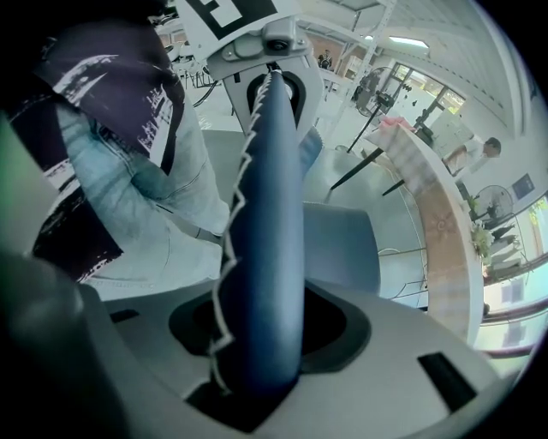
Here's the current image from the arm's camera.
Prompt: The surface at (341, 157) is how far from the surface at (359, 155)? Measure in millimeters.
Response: 1095 mm

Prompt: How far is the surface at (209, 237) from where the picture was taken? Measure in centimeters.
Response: 82.3 cm

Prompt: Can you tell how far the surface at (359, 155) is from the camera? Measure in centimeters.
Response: 197.2 cm

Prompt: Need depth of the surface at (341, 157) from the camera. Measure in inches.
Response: 52.5 in

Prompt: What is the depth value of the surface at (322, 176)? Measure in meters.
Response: 1.152 m

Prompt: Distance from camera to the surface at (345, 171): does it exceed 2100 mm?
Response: nope

